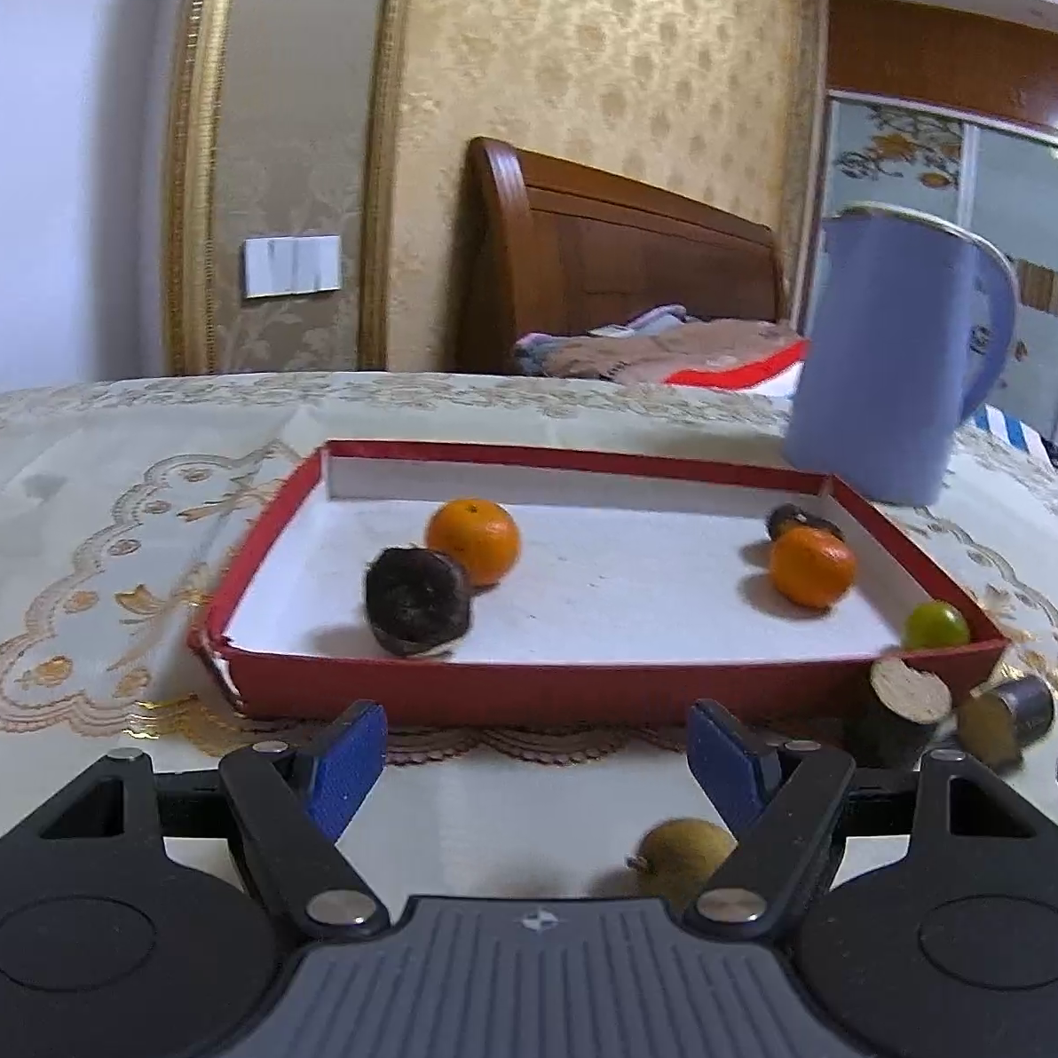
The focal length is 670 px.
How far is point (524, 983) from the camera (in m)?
0.050
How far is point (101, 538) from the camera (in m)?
0.305
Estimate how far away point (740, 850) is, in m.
0.071
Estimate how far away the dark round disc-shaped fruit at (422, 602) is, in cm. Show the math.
Real span ≈ 3.9 cm
Edges: (365, 602), (470, 602)
Apparent span = 470 - 365 = 105 px
Depth = focal length × real span / apparent span = 670 × 3.9 / 105 = 24.9 cm
